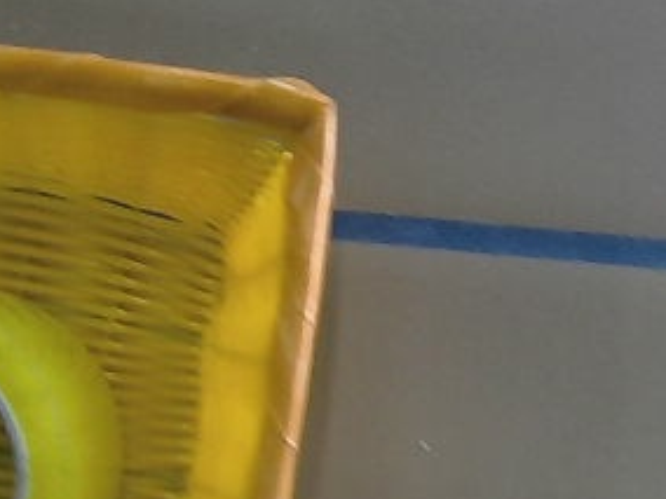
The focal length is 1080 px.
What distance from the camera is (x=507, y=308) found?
0.349 meters

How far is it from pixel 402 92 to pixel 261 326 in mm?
99

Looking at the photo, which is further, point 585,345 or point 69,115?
point 585,345

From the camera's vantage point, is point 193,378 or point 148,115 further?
point 193,378

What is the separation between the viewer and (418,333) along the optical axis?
35.1cm

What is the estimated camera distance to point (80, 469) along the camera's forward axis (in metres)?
0.325

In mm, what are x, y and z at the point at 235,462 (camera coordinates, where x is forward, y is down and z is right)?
(310, 61, -27)

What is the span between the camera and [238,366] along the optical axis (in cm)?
32.5

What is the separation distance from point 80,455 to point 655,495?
7.04 inches

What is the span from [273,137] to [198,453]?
4.21 inches

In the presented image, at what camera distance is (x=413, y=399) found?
0.349 meters

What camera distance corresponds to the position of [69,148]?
336mm

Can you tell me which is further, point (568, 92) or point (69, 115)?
point (568, 92)

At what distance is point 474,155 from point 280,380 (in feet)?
0.360

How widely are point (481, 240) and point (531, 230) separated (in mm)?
16

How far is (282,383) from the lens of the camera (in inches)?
11.49

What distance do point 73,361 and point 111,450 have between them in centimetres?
3.0

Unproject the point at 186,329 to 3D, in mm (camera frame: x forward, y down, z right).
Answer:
(354, 26, -46)

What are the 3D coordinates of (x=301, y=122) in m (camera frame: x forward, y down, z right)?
(0.301, -0.034, -0.008)

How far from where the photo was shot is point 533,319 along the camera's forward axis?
0.348 m

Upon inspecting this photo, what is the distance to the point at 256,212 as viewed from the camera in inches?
12.84
